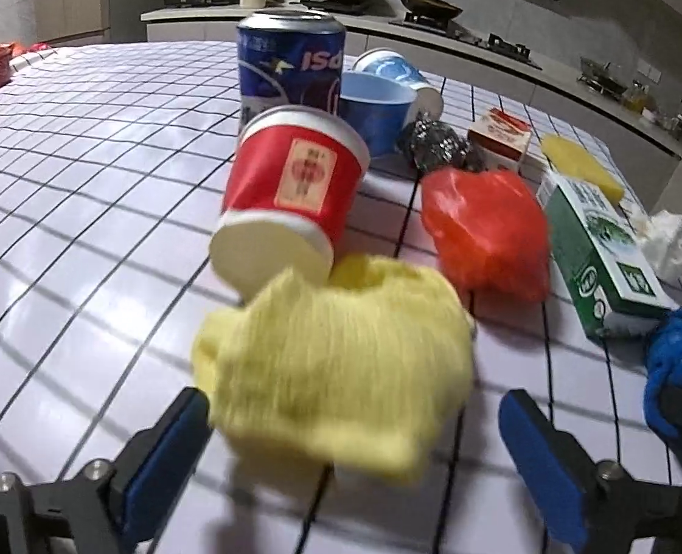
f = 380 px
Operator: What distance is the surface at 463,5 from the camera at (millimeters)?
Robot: 1527 mm
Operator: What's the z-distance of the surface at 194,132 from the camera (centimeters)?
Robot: 28.1 cm
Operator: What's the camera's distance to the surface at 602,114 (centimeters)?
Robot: 124.0 cm
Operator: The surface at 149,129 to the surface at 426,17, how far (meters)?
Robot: 1.695 m
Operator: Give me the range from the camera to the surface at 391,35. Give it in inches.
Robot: 53.3 in
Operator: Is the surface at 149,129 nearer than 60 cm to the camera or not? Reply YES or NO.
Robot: YES
